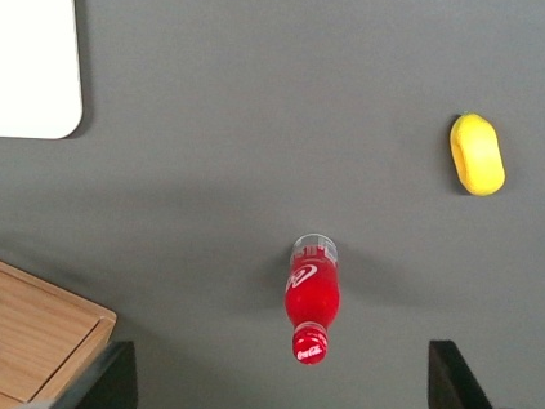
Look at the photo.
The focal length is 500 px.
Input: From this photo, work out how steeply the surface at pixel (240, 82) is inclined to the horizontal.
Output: ~0°
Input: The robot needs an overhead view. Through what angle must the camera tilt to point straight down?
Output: ~18°
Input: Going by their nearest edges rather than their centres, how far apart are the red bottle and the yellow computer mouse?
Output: ~15 cm
